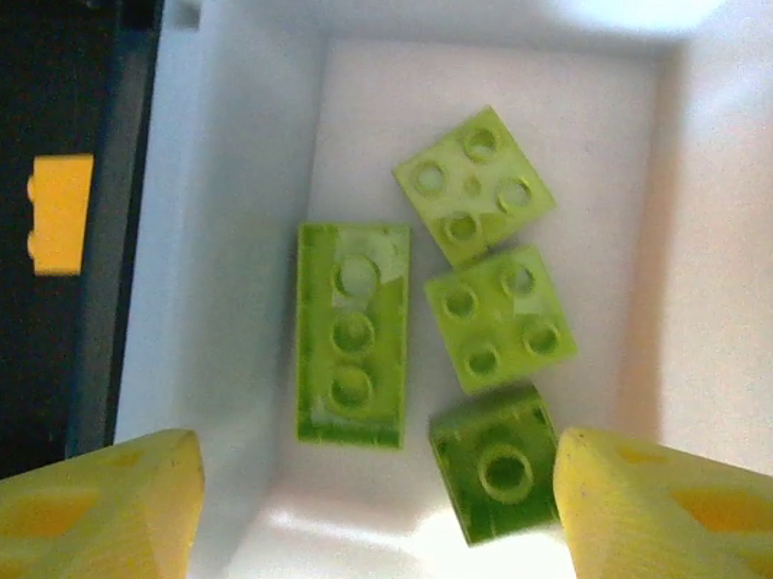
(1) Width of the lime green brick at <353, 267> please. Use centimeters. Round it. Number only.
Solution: 3
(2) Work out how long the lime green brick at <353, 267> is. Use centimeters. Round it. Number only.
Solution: 6
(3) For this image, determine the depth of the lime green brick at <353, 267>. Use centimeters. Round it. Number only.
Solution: 16
